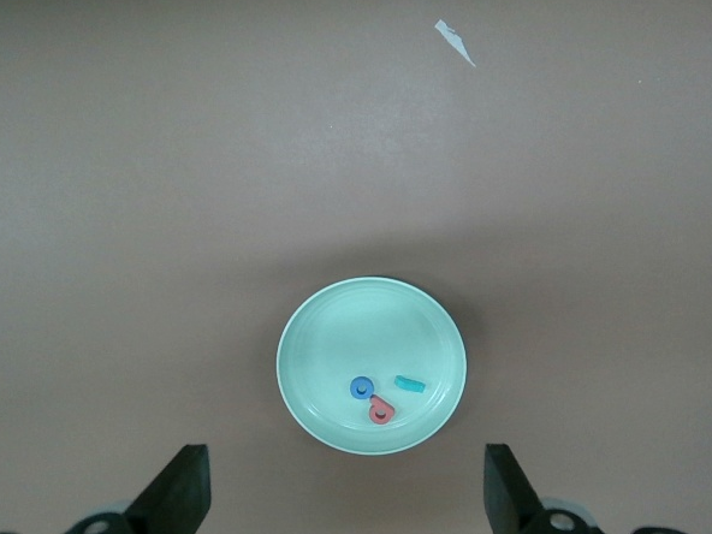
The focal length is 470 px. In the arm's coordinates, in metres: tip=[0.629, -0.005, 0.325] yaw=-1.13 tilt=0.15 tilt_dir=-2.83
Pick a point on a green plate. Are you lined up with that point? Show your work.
Green plate: at (350, 333)
Spot straight below the gripper: (373, 264)
Error right in the image: about -0.026 m
Error up in the image: about -0.074 m
Image right, in the arm's axes = (cos(yaw), sin(yaw)) = (cos(-1.13), sin(-1.13)) = (0.427, -0.904)
Image up, in the arm's axes = (-sin(yaw), cos(yaw)) = (0.904, 0.427)
Move = error right * image right + error up * image up = -0.026 * (0.427, -0.904) + (-0.074) * (0.904, 0.427) = (-0.078, -0.008) m
Target = tip + move = (0.629, -0.005) + (-0.078, -0.008) = (0.551, -0.013) m
Length of the move = sqrt((-0.078)^2 + (-0.008)^2) = 0.078 m
Lined up (within 0.02 m)? 0.078 >= 0.02, so no
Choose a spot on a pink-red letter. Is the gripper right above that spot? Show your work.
Pink-red letter: at (383, 411)
Spot straight below the gripper: (373, 264)
Error right in the image: about 0.007 m
Error up in the image: about -0.163 m
Image right, in the arm's axes = (cos(yaw), sin(yaw)) = (cos(-1.13), sin(-1.13)) = (0.427, -0.904)
Image up, in the arm's axes = (-sin(yaw), cos(yaw)) = (0.904, 0.427)
Move = error right * image right + error up * image up = 0.007 * (0.427, -0.904) + (-0.163) * (0.904, 0.427) = (-0.144, -0.076) m
Target = tip + move = (0.629, -0.005) + (-0.144, -0.076) = (0.485, -0.081) m
Length of the move = sqrt((-0.144)^2 + (-0.076)^2) = 0.163 m
Lined up (within 0.02 m)? 0.163 >= 0.02, so no
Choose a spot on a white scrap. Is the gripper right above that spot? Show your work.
White scrap: at (455, 41)
Spot straight below the gripper: (373, 264)
Error right in the image: about 0.082 m
Error up in the image: about 0.216 m
Image right, in the arm's axes = (cos(yaw), sin(yaw)) = (cos(-1.13), sin(-1.13)) = (0.427, -0.904)
Image up, in the arm's axes = (-sin(yaw), cos(yaw)) = (0.904, 0.427)
Move = error right * image right + error up * image up = 0.082 * (0.427, -0.904) + 0.216 * (0.904, 0.427) = (0.230, 0.018) m
Target = tip + move = (0.629, -0.005) + (0.230, 0.018) = (0.859, 0.013) m
Length of the move = sqrt(0.230^2 + 0.018^2) = 0.231 m
Lined up (within 0.02 m)? 0.231 >= 0.02, so no
